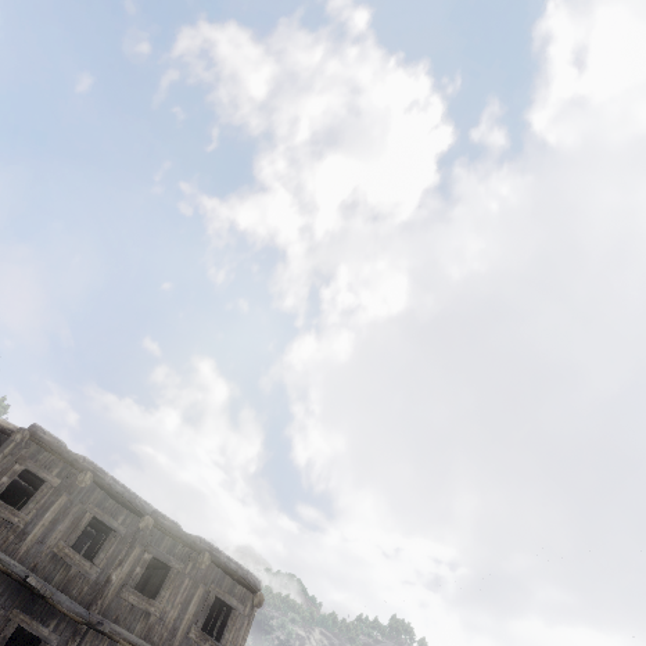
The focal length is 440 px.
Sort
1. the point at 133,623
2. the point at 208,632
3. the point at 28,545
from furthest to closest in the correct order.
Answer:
the point at 208,632 → the point at 133,623 → the point at 28,545

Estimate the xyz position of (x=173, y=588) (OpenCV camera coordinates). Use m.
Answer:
(-4.46, 7.74, 13.08)

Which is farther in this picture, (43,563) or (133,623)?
(133,623)

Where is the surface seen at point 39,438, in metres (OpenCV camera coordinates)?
(-8.21, 3.32, 12.23)

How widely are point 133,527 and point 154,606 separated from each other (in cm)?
215

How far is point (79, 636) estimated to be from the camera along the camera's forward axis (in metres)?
11.2

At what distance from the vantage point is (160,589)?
42.0 ft

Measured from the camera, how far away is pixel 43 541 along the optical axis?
37.7 feet

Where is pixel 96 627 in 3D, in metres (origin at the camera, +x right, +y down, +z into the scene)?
(-5.95, 7.86, 11.45)

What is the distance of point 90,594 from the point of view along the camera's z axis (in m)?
11.7

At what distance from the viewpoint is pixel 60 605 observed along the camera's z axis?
11107mm

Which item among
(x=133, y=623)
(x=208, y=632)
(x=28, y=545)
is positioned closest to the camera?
(x=28, y=545)

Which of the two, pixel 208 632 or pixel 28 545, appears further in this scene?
pixel 208 632

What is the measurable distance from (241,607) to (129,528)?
4.29 metres

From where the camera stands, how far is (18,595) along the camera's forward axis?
1075cm

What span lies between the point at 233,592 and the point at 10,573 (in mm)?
6365

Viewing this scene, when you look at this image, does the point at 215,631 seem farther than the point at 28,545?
Yes

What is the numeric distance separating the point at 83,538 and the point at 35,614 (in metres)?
7.53

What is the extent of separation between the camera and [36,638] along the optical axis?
1383 centimetres

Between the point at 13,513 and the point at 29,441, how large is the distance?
1.85 meters

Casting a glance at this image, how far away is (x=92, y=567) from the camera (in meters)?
11.9

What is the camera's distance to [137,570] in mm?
12618

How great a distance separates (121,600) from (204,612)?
2506mm
